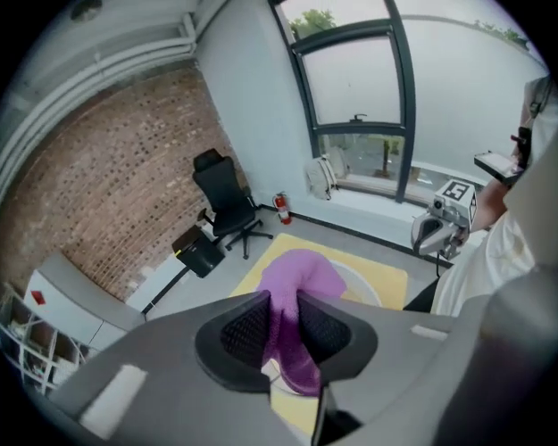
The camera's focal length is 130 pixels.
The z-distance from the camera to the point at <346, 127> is 101 cm.
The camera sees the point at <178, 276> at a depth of 161 cm.
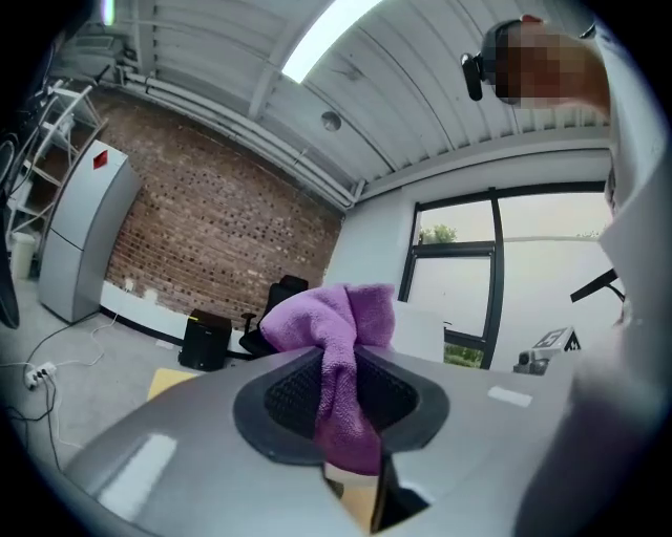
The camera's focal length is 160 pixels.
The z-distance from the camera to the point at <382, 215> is 196 cm.
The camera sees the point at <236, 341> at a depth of 162 cm.
